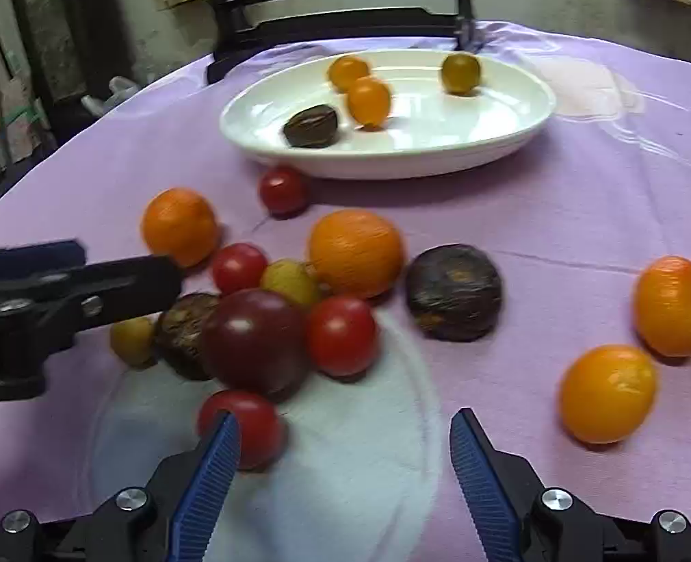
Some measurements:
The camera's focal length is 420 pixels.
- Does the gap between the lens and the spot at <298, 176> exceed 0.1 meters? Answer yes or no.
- yes
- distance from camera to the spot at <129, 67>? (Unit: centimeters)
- 138.4 centimeters
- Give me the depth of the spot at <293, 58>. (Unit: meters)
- 0.516 meters
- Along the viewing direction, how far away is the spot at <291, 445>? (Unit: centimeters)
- 14.9 centimeters
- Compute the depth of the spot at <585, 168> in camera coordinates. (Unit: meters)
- 0.250 meters
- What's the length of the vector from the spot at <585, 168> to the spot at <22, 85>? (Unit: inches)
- 79.5 inches
